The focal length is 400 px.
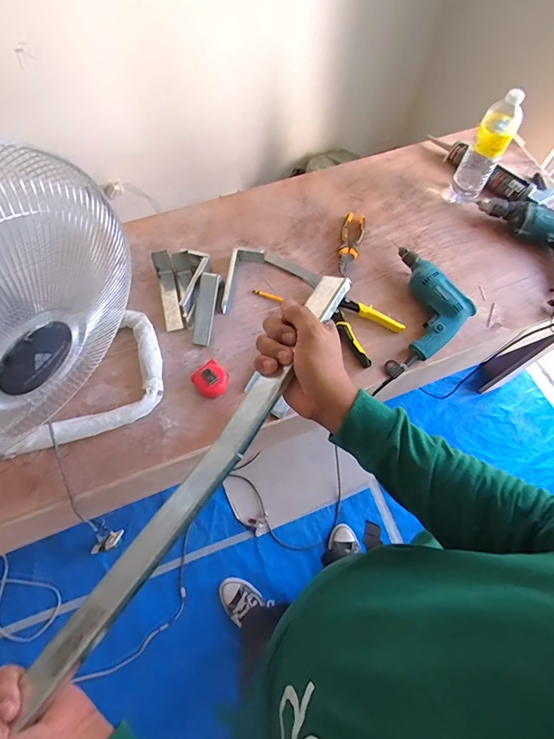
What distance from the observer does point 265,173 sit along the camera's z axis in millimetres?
1812

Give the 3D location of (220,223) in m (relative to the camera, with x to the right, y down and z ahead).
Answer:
(-0.137, -0.351, 0.961)

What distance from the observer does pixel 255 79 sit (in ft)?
4.79

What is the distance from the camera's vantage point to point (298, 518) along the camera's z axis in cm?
136.6

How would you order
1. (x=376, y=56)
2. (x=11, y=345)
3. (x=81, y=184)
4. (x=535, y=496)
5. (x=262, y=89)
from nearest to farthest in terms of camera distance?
(x=535, y=496) → (x=11, y=345) → (x=81, y=184) → (x=262, y=89) → (x=376, y=56)

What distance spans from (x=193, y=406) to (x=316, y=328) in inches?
17.83

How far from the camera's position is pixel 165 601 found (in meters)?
1.25

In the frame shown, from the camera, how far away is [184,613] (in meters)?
1.25

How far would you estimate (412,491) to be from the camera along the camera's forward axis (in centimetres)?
39.9

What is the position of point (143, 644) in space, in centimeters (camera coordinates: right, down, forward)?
(-39.6, 81.9, 118.8)

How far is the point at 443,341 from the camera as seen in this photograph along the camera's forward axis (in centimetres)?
81.4

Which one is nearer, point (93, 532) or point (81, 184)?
point (81, 184)

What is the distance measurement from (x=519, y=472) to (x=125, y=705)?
57.12 inches

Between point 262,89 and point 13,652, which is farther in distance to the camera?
point 262,89

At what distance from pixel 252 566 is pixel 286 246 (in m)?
1.00

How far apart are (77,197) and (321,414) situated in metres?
0.38

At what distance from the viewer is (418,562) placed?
0.36 metres

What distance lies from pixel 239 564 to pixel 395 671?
1.13 m

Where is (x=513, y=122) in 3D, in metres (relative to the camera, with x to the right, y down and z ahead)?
(0.490, -0.512, 0.826)

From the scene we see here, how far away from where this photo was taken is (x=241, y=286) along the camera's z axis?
0.90 m

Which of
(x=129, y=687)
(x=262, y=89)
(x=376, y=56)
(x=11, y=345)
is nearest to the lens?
(x=11, y=345)

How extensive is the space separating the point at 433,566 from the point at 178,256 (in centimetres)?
75.6

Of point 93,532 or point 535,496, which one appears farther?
point 93,532
